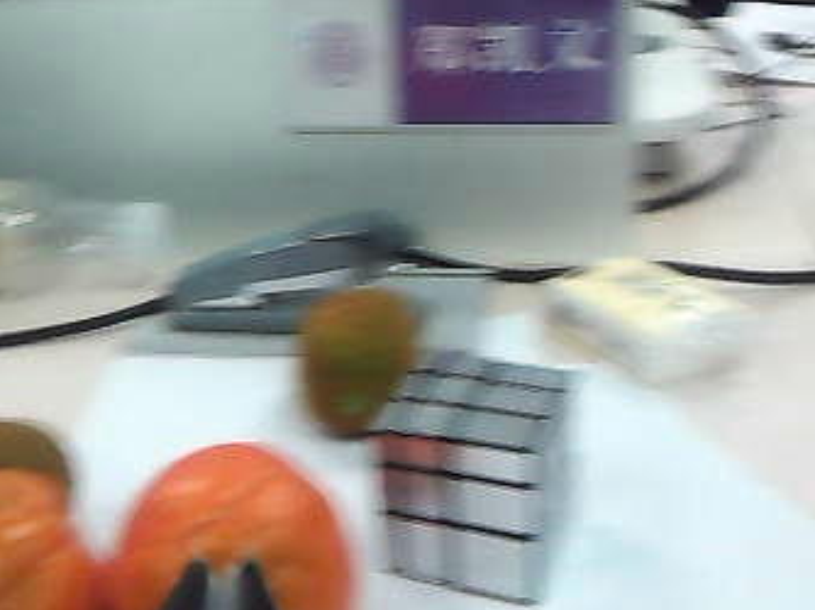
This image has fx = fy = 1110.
Whether the silver cube is to the gripper's right. Format: JSON
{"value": true}

Along the line the hand is pointing, how far ahead of the fingertips does the silver cube lie, in centimetres? Format: JSON
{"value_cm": 19.3}

